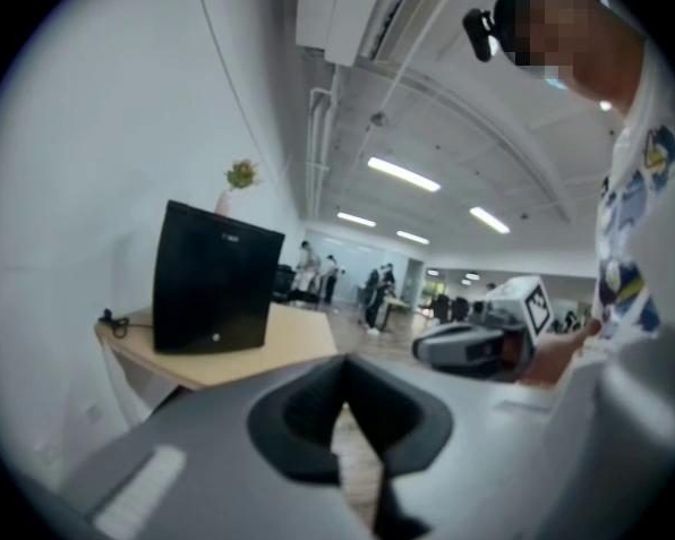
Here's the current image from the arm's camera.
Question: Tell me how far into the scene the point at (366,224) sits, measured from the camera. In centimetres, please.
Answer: 549.5 centimetres.

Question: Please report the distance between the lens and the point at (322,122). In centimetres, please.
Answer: 165.5 centimetres.

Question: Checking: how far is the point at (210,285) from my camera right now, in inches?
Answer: 18.5 inches.

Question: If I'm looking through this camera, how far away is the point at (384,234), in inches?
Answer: 216.7 inches.

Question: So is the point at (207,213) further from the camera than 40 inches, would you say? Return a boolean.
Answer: False

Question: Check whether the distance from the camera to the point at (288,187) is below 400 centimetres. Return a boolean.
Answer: True

